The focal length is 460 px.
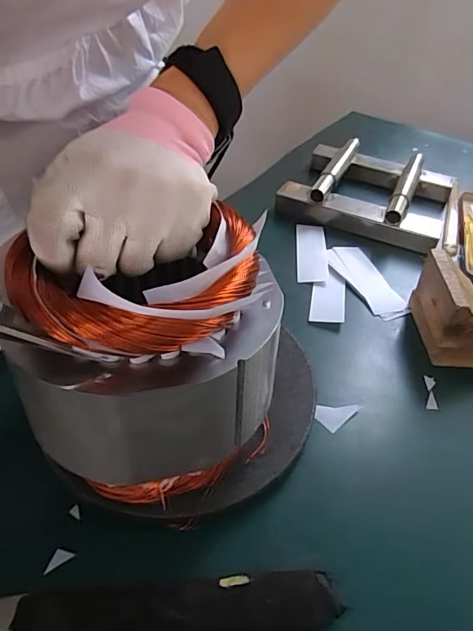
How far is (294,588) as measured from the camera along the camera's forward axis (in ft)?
0.82

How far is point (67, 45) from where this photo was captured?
265mm

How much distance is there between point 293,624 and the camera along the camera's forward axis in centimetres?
24.1

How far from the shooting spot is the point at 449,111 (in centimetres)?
99.5

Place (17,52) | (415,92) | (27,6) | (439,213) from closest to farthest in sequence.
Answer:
(27,6)
(17,52)
(439,213)
(415,92)

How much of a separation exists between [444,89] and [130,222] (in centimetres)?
104.6

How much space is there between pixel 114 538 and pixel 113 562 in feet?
0.04

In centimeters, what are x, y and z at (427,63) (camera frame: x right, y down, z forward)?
(44.7, -59.2, 100.4)

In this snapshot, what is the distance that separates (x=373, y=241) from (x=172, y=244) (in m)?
0.34

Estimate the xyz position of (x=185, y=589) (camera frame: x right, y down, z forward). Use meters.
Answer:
(-0.026, 0.143, 0.255)

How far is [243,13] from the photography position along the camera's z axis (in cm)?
29.9

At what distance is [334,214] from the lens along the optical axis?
0.54 m

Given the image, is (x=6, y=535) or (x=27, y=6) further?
(x=6, y=535)

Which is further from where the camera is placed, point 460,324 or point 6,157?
point 460,324

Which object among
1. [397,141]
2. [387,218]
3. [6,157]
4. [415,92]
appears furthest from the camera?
[415,92]

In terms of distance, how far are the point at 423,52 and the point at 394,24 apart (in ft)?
0.32

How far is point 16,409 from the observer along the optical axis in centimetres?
32.7

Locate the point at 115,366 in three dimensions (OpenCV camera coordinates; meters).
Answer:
(-0.056, 0.022, 0.224)

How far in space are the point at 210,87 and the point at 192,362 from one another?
17.9cm

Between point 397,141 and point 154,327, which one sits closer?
point 154,327

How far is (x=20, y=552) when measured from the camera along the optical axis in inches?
10.74

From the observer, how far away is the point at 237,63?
0.31 m
